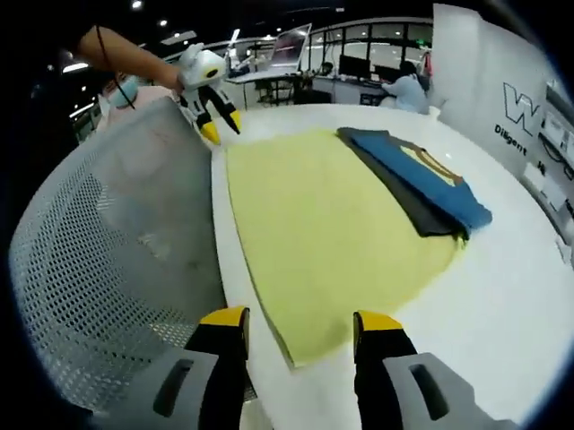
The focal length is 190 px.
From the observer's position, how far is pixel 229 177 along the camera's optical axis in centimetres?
26.4

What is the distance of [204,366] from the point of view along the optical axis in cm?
4.6

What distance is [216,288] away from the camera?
0.515ft

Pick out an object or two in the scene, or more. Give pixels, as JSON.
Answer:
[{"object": "mesh chair", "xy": [117, 260]}]

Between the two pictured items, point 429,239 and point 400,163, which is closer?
point 429,239

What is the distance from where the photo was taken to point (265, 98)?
3.68 metres

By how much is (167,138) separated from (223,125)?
0.995ft

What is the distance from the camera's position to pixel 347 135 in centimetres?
35.7

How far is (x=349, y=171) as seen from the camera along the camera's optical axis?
10.90 inches

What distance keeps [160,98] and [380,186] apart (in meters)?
0.40

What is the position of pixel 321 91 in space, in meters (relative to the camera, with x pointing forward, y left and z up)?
(2.175, -0.329, 1.856)

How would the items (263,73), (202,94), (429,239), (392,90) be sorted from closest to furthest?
1. (429,239)
2. (202,94)
3. (263,73)
4. (392,90)

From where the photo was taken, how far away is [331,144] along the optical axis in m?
0.34

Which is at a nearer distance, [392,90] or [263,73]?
[263,73]

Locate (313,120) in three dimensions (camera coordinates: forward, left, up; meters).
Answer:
(0.459, -0.042, 0.281)

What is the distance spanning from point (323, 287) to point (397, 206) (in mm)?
152

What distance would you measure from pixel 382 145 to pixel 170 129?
39.3cm

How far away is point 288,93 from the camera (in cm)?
362.7
